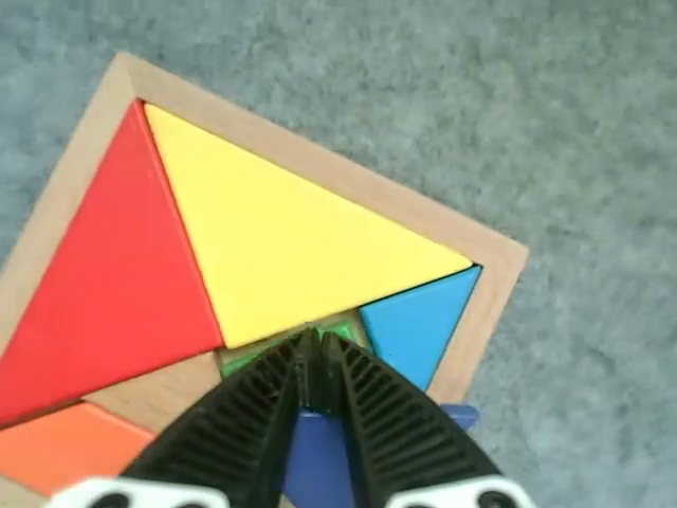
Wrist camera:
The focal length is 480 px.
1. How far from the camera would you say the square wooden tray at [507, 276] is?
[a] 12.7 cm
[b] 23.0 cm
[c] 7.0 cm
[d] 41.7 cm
a
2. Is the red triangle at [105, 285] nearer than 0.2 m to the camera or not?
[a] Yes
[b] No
a
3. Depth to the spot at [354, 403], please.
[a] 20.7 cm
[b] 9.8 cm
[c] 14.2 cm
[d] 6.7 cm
b
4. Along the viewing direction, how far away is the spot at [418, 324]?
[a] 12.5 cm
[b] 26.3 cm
a
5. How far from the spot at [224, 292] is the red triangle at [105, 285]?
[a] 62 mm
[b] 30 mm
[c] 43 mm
b
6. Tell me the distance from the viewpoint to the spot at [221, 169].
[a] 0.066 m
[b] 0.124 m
b
